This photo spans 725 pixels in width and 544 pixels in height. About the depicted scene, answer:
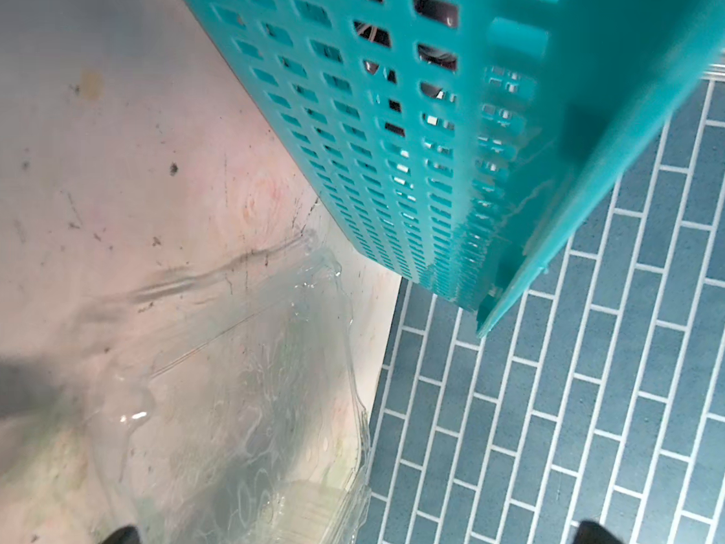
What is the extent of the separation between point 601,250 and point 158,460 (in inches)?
24.32

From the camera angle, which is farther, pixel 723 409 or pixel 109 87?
pixel 723 409

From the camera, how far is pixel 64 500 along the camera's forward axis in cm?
11.3

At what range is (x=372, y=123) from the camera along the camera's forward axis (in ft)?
0.39

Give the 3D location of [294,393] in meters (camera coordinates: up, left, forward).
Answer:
(-0.072, 0.043, 0.272)

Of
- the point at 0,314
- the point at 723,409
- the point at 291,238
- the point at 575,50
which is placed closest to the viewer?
the point at 575,50

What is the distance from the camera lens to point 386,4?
75 millimetres

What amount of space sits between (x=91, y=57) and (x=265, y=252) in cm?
10.5

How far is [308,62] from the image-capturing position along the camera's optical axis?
106mm

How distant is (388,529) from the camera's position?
0.67 metres

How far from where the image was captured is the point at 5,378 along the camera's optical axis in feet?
0.30

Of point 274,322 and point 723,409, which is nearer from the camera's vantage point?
point 274,322

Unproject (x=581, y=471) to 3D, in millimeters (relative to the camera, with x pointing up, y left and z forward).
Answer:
(-262, -306, 604)

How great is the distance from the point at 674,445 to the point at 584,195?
667mm

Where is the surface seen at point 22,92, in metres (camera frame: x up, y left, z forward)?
(0.032, 0.065, 0.083)

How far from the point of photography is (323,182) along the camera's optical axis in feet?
0.64

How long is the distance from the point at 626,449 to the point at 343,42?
0.68 metres

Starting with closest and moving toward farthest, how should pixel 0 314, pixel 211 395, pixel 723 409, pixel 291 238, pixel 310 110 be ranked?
pixel 0 314, pixel 310 110, pixel 211 395, pixel 291 238, pixel 723 409

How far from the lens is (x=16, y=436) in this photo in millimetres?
96

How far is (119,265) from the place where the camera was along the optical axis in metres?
0.11

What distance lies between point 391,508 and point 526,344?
31.2 cm

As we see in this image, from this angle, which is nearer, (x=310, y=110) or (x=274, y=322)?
(x=310, y=110)

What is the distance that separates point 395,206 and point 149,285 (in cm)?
9.1
